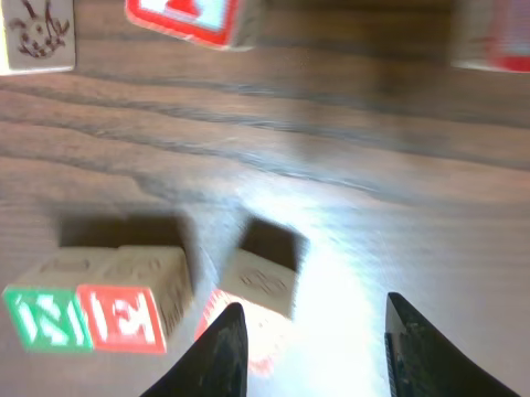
The camera sees the block located at (136, 292) at a depth of thirteen centimetres.
In this image, the block located at (136, 292) sits on the gripper's left.
